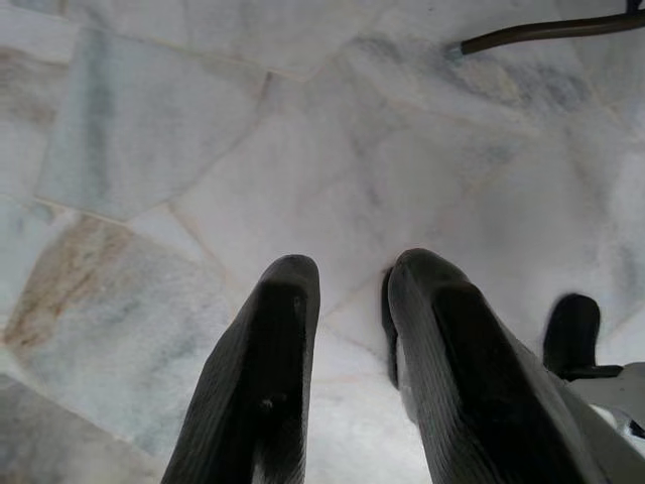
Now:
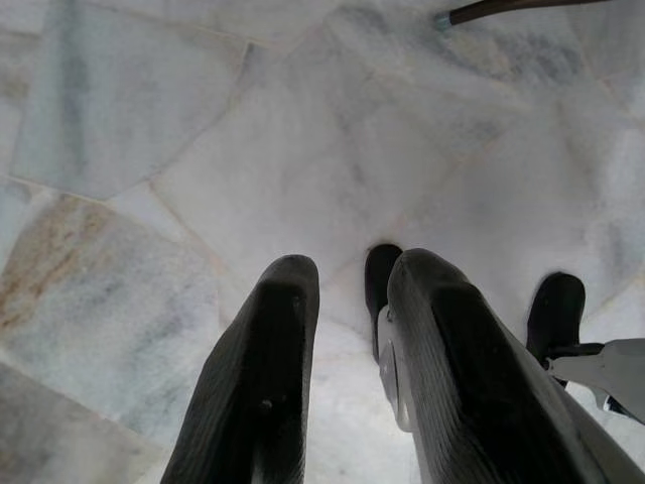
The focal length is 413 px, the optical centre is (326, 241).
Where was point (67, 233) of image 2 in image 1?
[87, 253]
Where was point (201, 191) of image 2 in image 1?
[219, 212]
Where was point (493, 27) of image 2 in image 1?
[502, 57]
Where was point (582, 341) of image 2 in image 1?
[599, 363]
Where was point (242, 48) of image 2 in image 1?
[261, 77]
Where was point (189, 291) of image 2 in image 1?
[206, 311]
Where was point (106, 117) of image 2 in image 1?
[129, 141]
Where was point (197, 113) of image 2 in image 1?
[216, 138]
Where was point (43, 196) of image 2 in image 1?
[66, 217]
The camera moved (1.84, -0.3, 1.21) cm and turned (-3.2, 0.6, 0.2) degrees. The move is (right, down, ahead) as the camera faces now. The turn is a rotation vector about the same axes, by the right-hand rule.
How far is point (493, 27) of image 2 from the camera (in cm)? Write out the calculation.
Match in image 1: (502, 57)
Lens distortion: small
Without the rotation = (502, 57) rotated by (3.2, -0.6, -0.2) degrees = (501, 29)
Parallax in x = 501 − 493 = 8 px, too small to triangulate
Depth ≈ 64.8 cm
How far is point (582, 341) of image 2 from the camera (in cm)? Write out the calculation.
Match in image 1: (599, 363)
Lens distortion: small
Without the rotation = (599, 363) rotated by (3.2, -0.6, -0.2) degrees = (589, 337)
Parallax in x = 589 − 582 = 7 px, too small to triangulate
Depth ≈ 65.6 cm
